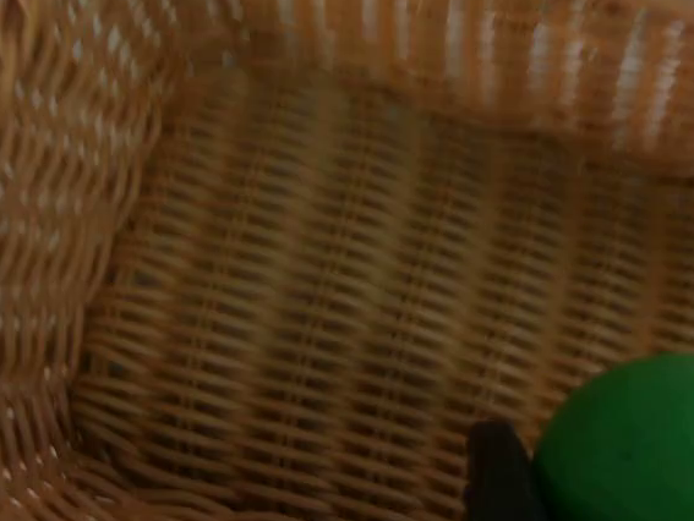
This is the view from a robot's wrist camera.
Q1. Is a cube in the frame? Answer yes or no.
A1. no

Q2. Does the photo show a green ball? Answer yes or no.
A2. yes

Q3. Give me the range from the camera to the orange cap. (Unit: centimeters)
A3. I can't see the orange cap here.

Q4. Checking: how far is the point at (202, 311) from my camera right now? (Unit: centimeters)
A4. 20.5 cm

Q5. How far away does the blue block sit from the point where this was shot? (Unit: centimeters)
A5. No blue block in view, so I can't say.

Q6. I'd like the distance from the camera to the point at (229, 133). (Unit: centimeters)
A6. 22.6 cm

